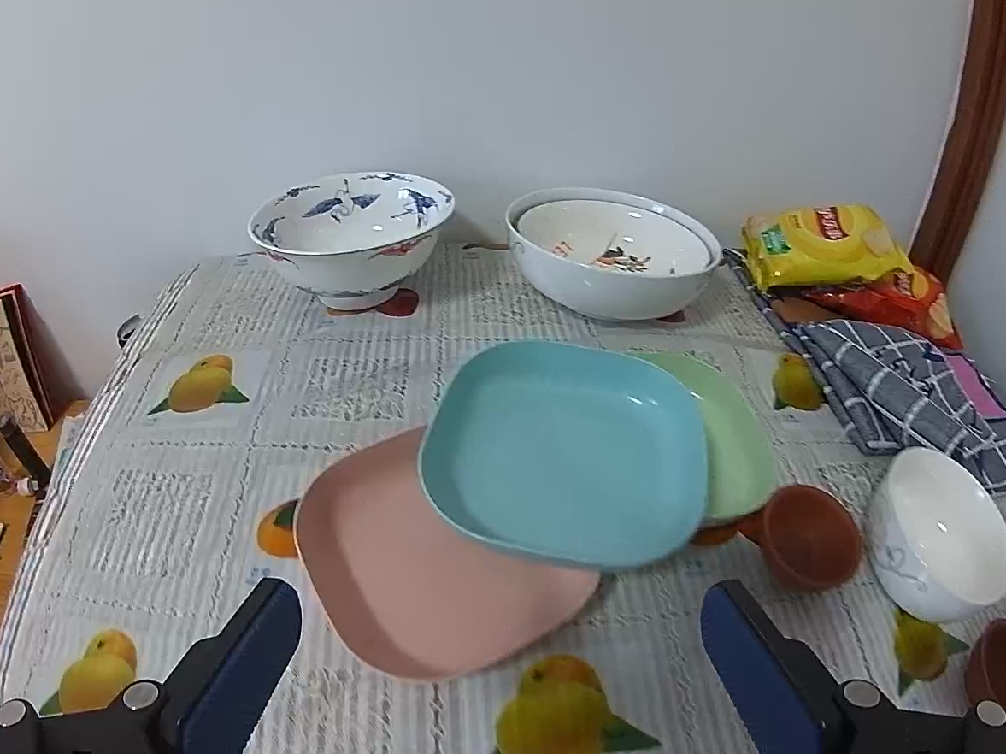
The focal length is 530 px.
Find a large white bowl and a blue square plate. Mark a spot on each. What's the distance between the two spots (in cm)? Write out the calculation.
Large white bowl: pixel (347, 237), depth ~ 47.7 cm
Blue square plate: pixel (555, 452), depth ~ 28.8 cm
Gap across the image ~ 27.6 cm
Depth gap = 47.7 - 28.8 = 18.9 cm
Distance = sqrt(gap across the image**2 + depth gap**2) = sqrt(27.6**2 + 18.9**2) = 33.5 cm
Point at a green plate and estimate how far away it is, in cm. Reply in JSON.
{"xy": [736, 441], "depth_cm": 33.8}
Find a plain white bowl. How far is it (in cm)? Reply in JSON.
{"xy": [940, 549], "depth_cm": 27.0}
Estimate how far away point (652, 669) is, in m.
0.240
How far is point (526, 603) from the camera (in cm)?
25.7
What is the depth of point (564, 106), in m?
0.450
